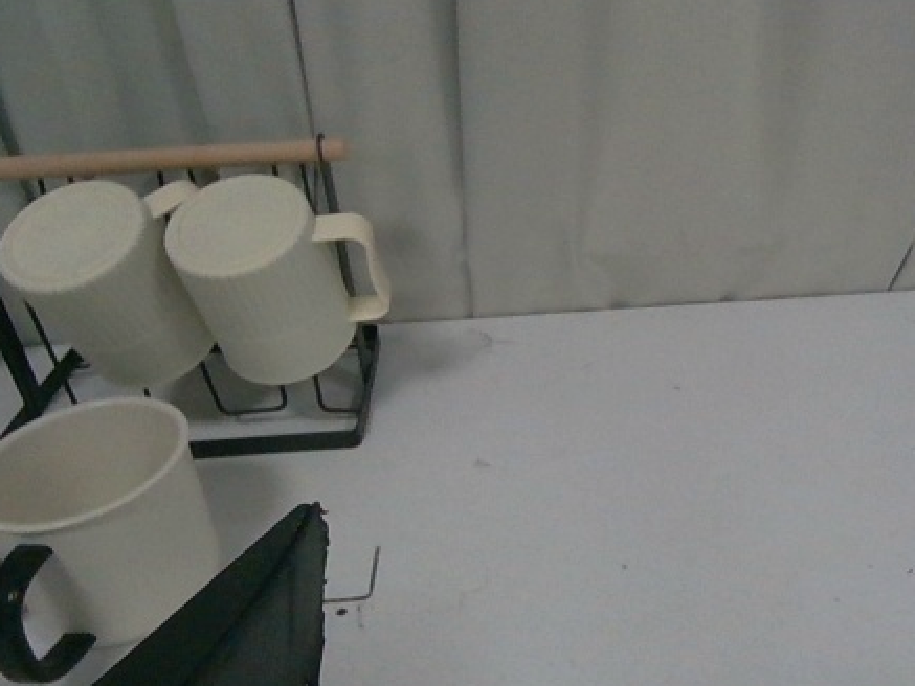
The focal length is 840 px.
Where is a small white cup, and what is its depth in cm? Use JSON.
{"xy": [82, 254], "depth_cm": 42.3}
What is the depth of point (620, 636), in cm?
40.1
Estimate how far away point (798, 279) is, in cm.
66.3
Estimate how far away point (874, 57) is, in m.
0.538
